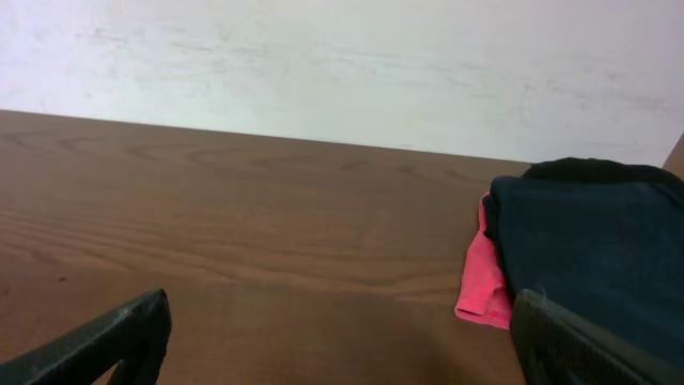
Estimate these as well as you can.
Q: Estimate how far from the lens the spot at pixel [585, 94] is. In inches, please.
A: 20.8in.
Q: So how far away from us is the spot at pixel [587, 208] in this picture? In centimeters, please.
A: 40.7cm.
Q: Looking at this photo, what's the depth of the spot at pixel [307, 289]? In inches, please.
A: 12.6in.
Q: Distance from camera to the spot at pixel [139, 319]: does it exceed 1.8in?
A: Yes.
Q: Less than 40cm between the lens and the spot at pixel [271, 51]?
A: No.
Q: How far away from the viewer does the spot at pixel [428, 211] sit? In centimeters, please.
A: 44.9cm.
